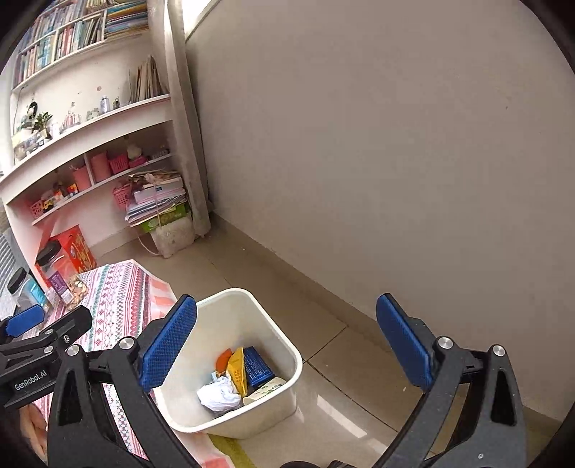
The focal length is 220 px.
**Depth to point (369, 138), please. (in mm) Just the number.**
353

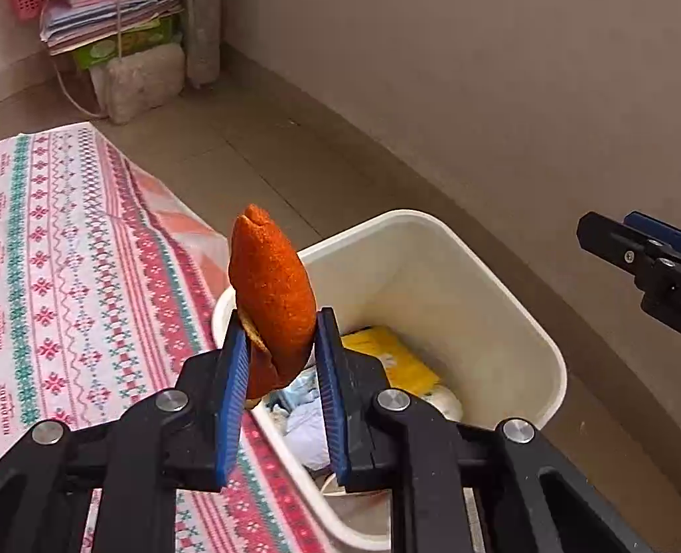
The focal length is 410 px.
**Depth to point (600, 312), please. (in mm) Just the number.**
520

